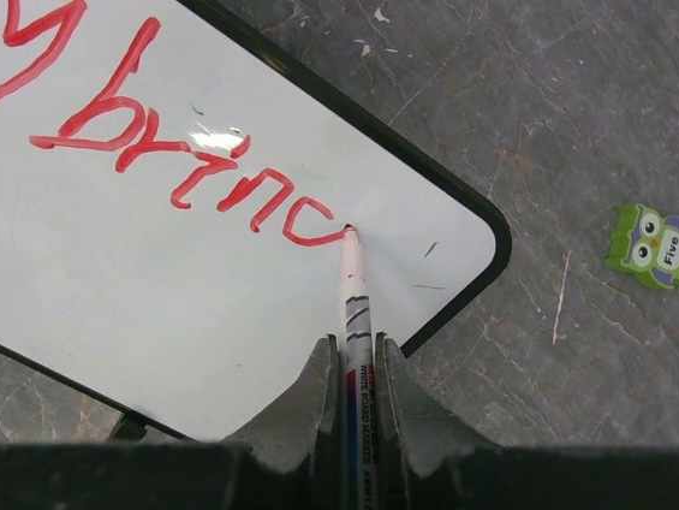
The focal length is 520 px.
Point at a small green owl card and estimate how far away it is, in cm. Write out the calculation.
Location: (654, 243)
Edges: (643, 284), (664, 219)
Size in pixels = sqrt((664 - 643)**2 + (284 - 219)**2) = 68 px
Actual size ~ 4.9 cm
Distance from the camera = focal length * actual size / size in pixels = 520 * 4.9 / 68 = 37.5 cm
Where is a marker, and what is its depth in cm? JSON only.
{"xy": [359, 345], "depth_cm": 12.8}
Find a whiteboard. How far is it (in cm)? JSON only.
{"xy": [168, 307], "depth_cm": 22.8}
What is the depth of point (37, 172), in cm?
19.4
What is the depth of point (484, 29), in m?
0.35
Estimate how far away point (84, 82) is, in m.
0.17
